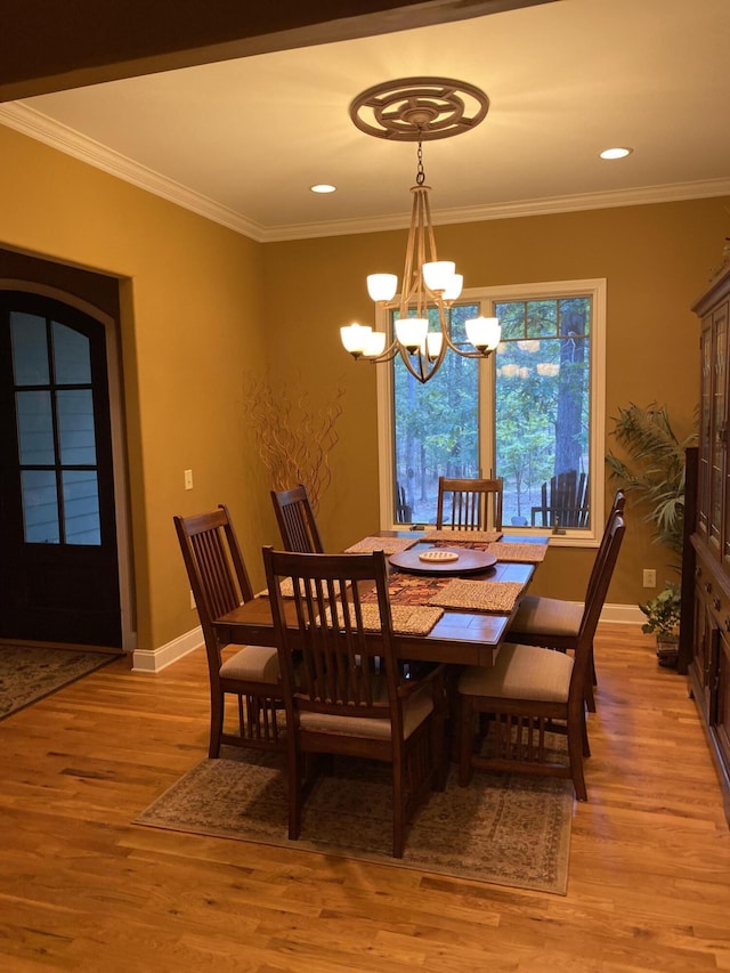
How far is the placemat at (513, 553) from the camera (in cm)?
348.8
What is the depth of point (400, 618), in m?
2.477
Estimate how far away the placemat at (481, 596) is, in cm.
275.8
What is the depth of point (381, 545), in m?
3.771
